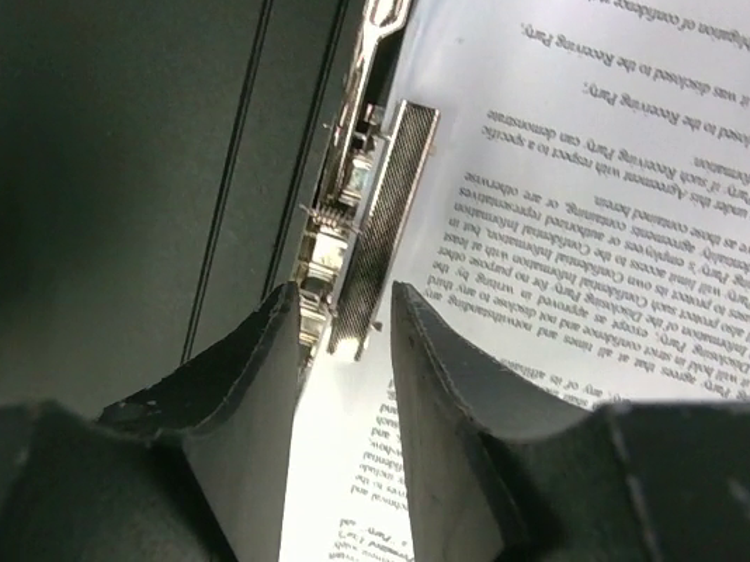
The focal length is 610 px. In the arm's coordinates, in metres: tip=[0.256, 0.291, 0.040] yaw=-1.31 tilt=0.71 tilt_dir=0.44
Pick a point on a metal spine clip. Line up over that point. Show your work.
Metal spine clip: pixel (363, 211)
Going straight down, the gripper lands at: (356, 274)
Error right in the picture ≈ 0.001 m
Error up in the picture ≈ 0.017 m
Picture right, in the arm's axes = (cos(yaw), sin(yaw)) = (cos(-1.31), sin(-1.31)) = (0.258, -0.966)
Picture up, in the arm's axes = (-sin(yaw), cos(yaw)) = (0.966, 0.258)
Move = error right × picture right + error up × picture up = 0.001 × (0.258, -0.966) + 0.017 × (0.966, 0.258) = (0.017, 0.003) m
Goal = tip + move = (0.256, 0.291) + (0.017, 0.003) = (0.273, 0.294) m
Distance to move = √(0.017² + 0.003²) = 0.017 m
Lined up already (within 0.02 m)? 0.017 < 0.02, so yes
